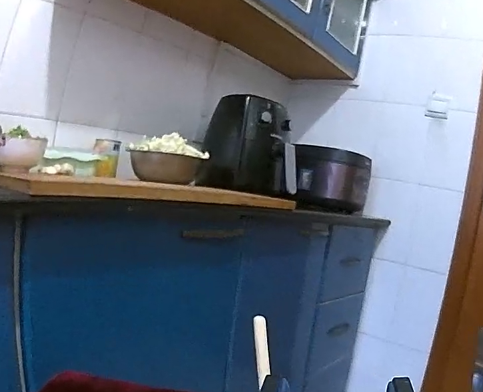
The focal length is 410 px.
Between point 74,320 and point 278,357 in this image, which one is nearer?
point 74,320

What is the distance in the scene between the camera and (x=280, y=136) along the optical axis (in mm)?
1157

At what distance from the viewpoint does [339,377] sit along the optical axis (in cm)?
138.1

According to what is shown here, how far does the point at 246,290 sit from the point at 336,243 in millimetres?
413

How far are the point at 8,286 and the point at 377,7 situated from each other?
161.7 centimetres

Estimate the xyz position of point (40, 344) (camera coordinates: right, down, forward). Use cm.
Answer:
(-29.4, 18.6, 50.8)

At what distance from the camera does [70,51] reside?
0.987 meters

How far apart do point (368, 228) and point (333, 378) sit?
0.555 m

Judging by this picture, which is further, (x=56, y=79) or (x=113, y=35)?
(x=113, y=35)

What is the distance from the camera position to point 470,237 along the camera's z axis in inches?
48.62

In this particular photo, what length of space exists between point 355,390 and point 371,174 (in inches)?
33.39

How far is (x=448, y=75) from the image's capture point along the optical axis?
4.379 feet

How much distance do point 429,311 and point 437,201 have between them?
400mm

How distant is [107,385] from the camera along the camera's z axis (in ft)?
1.332

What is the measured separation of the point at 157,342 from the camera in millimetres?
685

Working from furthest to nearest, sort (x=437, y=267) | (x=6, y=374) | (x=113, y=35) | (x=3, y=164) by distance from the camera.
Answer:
(x=437, y=267), (x=113, y=35), (x=3, y=164), (x=6, y=374)

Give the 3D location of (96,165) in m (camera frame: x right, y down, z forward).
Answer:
(-0.367, -0.088, 0.994)

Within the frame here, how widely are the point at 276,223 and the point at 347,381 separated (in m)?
0.888

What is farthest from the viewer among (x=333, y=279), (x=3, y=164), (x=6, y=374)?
(x=333, y=279)

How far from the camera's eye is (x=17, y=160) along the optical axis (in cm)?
68.0

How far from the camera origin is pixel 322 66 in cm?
147.6

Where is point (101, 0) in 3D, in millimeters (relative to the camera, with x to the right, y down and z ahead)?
(-414, -555, 1017)

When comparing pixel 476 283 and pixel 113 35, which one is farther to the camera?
pixel 476 283
